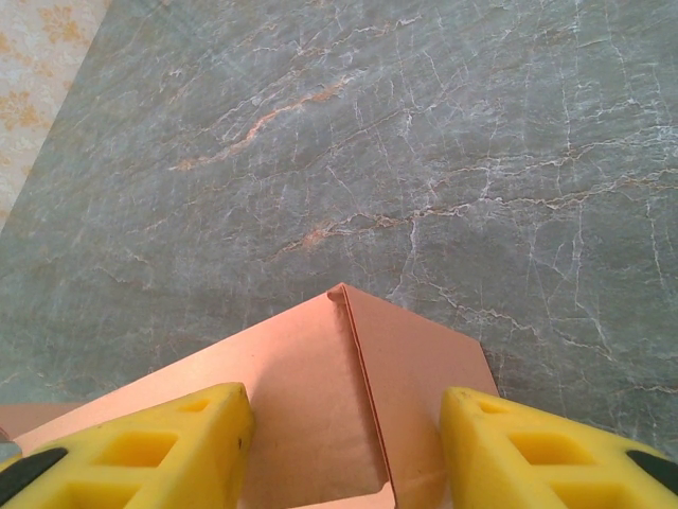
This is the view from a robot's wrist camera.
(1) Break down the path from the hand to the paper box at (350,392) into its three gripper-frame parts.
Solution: Approximately 1 mm to the right, 10 mm up and 6 mm back.
